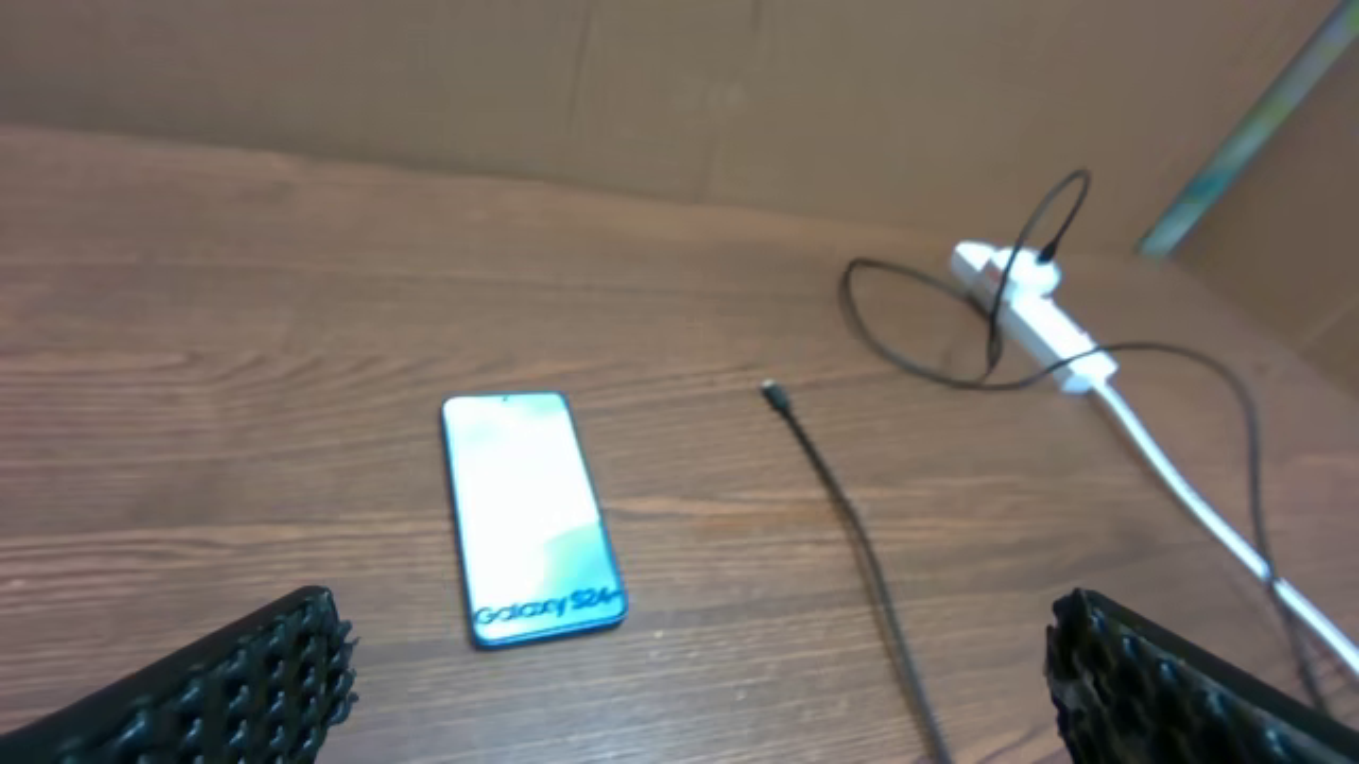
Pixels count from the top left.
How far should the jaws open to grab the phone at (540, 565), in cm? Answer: 7.5 centimetres
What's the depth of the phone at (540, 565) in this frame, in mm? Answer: 349 millimetres
